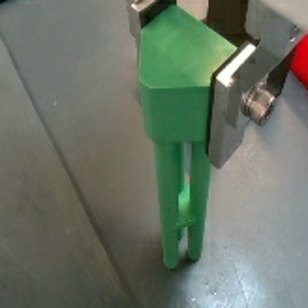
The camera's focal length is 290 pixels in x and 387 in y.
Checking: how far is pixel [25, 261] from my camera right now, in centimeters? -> 18.1 centimeters.
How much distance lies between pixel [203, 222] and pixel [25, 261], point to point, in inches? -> 4.6 inches.
